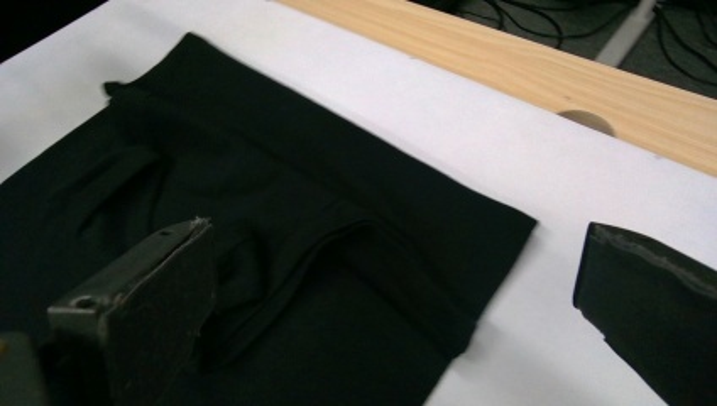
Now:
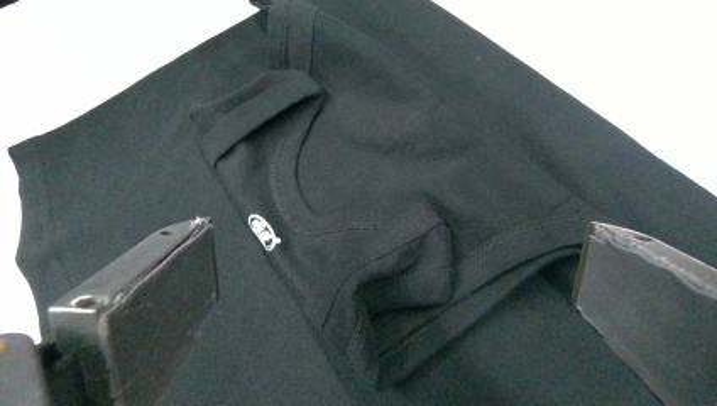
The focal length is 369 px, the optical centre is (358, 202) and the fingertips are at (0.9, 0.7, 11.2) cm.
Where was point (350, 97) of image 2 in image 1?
[188, 157]
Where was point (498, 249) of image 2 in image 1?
[290, 248]
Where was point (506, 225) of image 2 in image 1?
[295, 229]
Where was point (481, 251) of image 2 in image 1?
[281, 253]
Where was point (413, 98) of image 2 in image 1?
[231, 149]
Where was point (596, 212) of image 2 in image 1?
[356, 206]
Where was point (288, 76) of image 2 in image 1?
[131, 151]
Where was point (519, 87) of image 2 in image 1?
[313, 123]
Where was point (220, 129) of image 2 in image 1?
[77, 204]
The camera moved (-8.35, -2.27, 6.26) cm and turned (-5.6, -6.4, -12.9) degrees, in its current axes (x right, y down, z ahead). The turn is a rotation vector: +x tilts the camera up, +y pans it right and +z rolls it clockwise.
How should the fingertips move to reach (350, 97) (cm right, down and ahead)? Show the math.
In image 1: (188, 157)
Lens distortion: small
With the camera's turn undone = (188, 157) rotated by (5.6, 6.4, 12.9) degrees = (250, 91)
Disparity in x = 250 - 350 = -100 px
Pixels from centre = 250 - 358 = -108 px
Depth = (focal length × move right - pixels from centre × move ahead) / disparity = (369 × (-8.35) - (-108) × 6.26) / (-100) = (-3081.15 - (-676.08)) / (-100) = -2405.07 / (-100) = 24.1 cm
Right of the camera = (x - centre x) × depth / focal length = (350 - 358) × 24.1 / 369 = -0.5 cm
Down from the camera = (y - centre y) × depth / focal length = (97 - 202) × 24.1 / 369 = -6.9 cm
Offset = (right, down, depth) - fingertips = (-0.5, -6.9, 24.1) - (0.9, 0.7, 11.2) = (-1.4, -7.6, 12.9) cm
Would closing now pinch that exact spot? no
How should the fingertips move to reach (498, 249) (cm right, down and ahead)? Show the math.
In image 1: (290, 248)
Lens distortion: small
With the camera's turn undone = (290, 248) rotated by (5.6, 6.4, 12.9) degrees = (328, 200)
Disparity in x = 328 - 498 = -170 px
Pixels from centre = 328 - 358 = -30 px
Depth = (focal length × move right - pixels from centre × move ahead) / disparity = (369 × (-8.35) - (-30) × 6.26) / (-170) = (-3081.15 - (-187.8)) / (-170) = -2893.35 / (-170) = 17.0 cm
Right of the camera = (x - centre x) × depth / focal length = (498 - 358) × 17.0 / 369 = 6.4 cm
Down from the camera = (y - centre y) × depth / focal length = (249 - 202) × 17.0 / 369 = 2.2 cm
Offset = (right, down, depth) - fingertips = (6.4, 2.2, 17.0) - (0.9, 0.7, 11.2) = (5.5, 1.5, 5.8) cm
Would closing now pinch that exact spot? no
